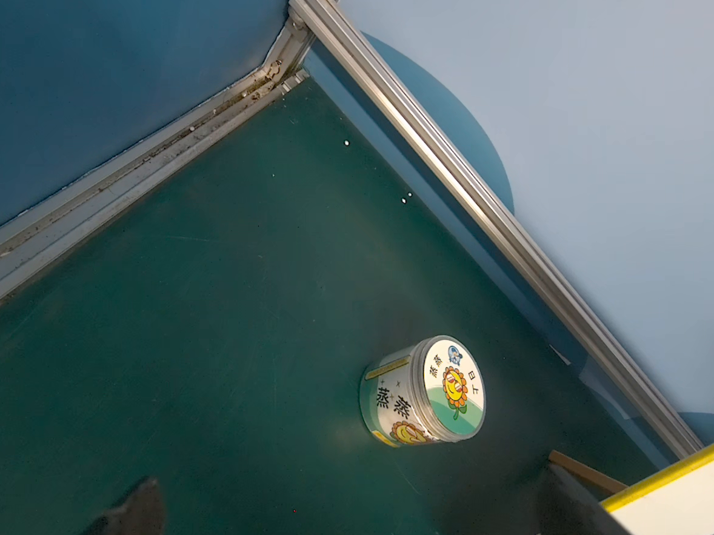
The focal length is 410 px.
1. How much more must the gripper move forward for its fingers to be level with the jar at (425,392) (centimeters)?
18cm
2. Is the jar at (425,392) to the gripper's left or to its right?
right
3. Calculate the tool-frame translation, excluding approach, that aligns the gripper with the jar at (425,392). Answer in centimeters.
right 6cm, then down 16cm
